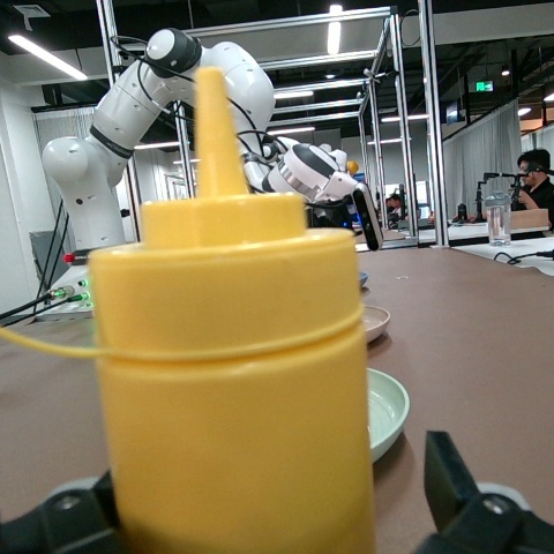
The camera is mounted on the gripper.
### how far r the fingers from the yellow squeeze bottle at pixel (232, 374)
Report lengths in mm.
86 millimetres.

